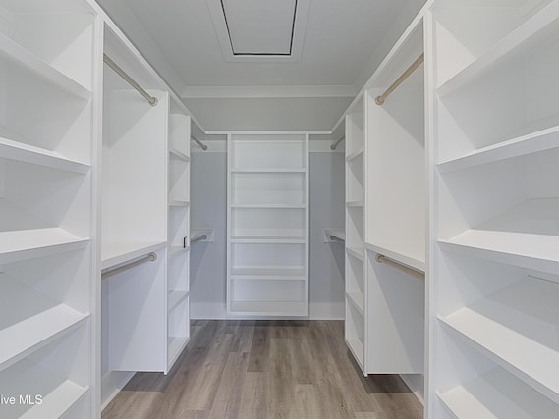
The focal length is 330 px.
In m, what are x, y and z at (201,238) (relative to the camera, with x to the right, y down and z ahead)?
(-0.74, 0.28, 3.07)

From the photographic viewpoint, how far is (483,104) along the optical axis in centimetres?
111

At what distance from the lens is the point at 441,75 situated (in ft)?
3.67

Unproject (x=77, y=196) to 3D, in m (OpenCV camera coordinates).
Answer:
(-0.68, -0.04, 1.08)

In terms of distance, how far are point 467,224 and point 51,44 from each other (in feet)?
5.03

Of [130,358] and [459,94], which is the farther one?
[130,358]

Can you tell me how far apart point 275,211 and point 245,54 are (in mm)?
1409

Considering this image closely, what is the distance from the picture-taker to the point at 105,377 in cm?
182

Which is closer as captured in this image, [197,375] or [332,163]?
[197,375]

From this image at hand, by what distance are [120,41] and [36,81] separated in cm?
38

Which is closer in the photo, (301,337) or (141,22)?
(141,22)

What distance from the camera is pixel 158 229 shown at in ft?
6.12

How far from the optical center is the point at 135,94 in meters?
1.87

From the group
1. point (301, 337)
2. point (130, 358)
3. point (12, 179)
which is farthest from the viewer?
point (301, 337)

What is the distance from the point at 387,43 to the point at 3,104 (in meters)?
2.26

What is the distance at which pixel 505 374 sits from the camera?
3.50 ft

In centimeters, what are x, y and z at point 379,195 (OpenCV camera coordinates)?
(58, -8, 192)

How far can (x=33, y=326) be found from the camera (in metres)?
0.94

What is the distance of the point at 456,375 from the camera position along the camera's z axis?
111 cm

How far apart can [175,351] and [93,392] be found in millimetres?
978

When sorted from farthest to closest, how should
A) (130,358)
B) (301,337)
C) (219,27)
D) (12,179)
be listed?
1. (301,337)
2. (219,27)
3. (130,358)
4. (12,179)

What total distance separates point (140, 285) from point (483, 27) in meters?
1.96

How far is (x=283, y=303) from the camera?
309 cm
